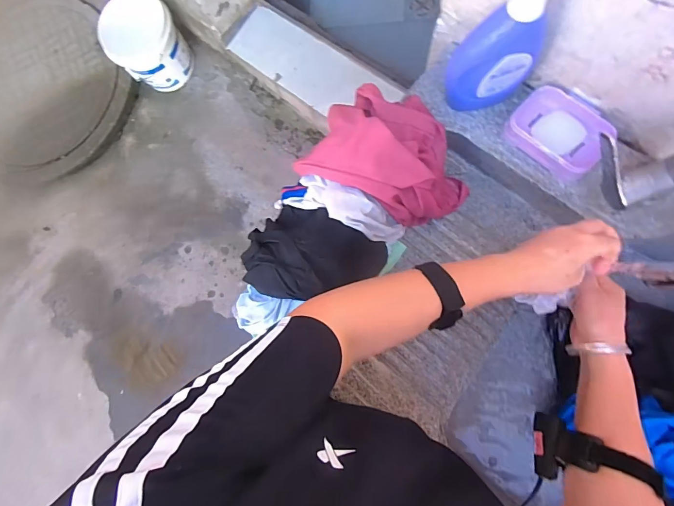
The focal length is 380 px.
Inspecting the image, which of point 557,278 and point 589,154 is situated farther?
point 589,154

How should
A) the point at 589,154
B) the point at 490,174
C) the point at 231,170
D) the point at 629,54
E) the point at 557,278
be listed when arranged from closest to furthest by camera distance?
the point at 557,278
the point at 629,54
the point at 589,154
the point at 490,174
the point at 231,170

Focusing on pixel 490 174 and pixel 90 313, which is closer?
pixel 490 174

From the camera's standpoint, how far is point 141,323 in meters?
1.511

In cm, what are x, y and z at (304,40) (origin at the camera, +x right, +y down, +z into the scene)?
(-11.9, -73.6, 131.9)

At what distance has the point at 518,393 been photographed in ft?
2.247

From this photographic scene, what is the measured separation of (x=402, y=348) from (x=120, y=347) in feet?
4.482

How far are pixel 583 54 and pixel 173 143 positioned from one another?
1.449m

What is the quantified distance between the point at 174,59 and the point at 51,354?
1328 millimetres

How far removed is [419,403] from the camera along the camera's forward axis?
22.10 inches

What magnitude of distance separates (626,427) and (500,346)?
10.93 inches

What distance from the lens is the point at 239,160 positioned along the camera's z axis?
151.9cm

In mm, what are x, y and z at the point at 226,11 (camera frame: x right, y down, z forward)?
(-395, -854, 1328)

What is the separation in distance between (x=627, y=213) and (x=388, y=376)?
0.395 m

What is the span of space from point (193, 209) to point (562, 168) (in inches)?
51.72

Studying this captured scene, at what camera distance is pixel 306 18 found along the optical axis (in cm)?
138.2

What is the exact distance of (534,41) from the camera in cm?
48.0

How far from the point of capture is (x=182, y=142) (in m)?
1.535

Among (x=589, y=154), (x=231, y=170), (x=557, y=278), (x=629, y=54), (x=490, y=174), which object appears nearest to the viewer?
(x=557, y=278)

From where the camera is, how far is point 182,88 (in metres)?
1.533

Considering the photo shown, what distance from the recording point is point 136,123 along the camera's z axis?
1.558 metres

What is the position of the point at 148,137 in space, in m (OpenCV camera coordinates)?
(-0.799, -0.488, 1.555)

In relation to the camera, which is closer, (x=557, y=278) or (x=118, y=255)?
(x=557, y=278)
